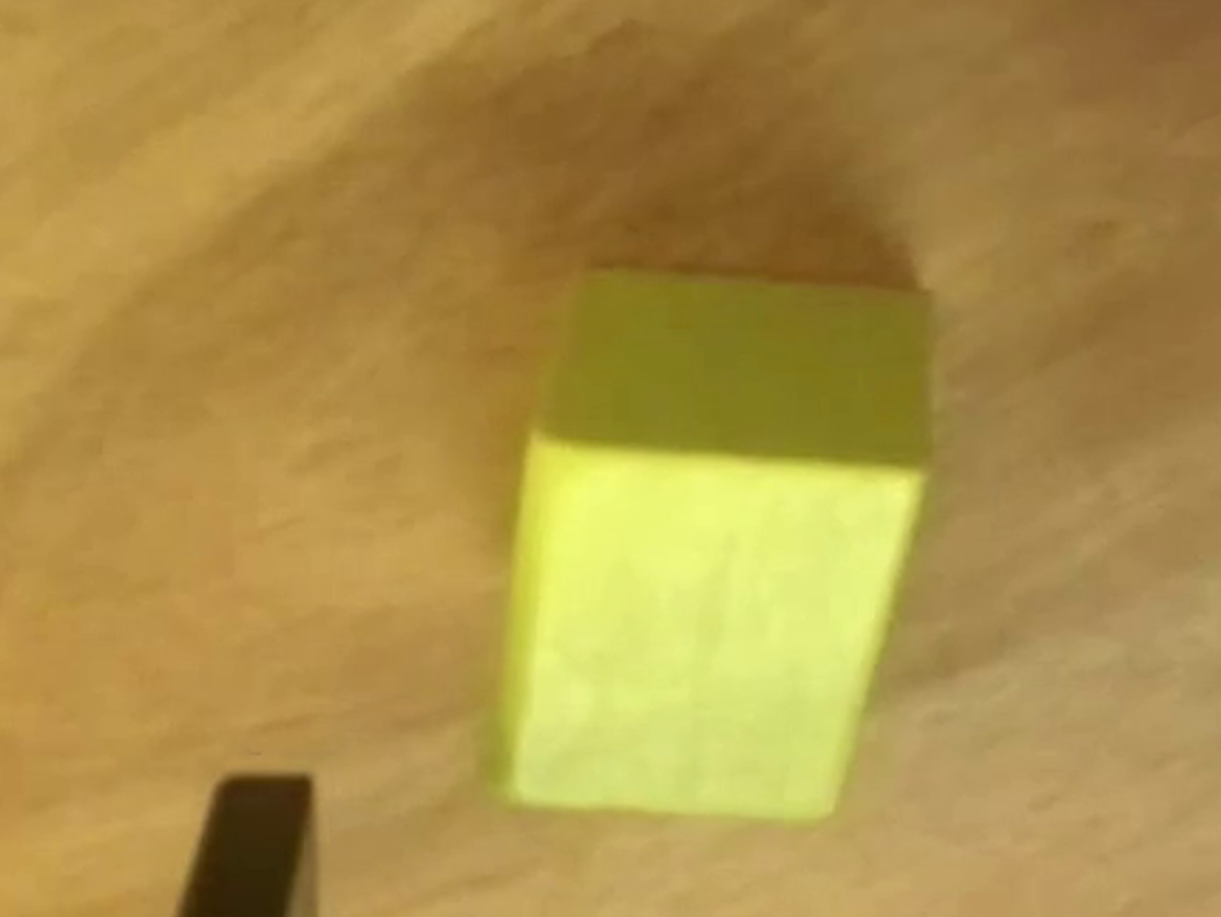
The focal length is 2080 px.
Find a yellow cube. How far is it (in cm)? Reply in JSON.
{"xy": [711, 557], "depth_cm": 15.3}
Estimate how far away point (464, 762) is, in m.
0.202
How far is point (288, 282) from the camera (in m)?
0.170
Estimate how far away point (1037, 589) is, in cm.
19.1
